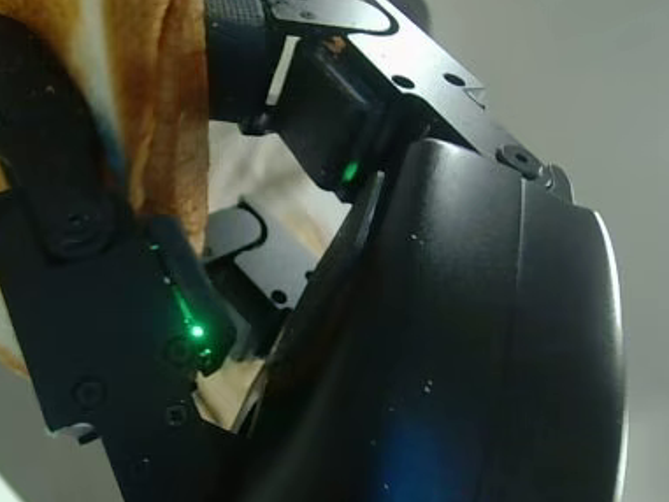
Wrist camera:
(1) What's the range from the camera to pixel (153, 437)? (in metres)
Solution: Looks like 0.067 m.
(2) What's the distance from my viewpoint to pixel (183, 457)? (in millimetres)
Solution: The camera is 67 mm from pixel (183, 457).
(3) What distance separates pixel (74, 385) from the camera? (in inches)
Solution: I'd estimate 2.6 in.
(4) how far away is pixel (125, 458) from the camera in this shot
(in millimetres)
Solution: I'd estimate 65 mm.
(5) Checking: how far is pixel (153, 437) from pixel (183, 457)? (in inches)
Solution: I get 0.2 in.
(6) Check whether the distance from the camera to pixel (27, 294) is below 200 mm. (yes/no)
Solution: yes
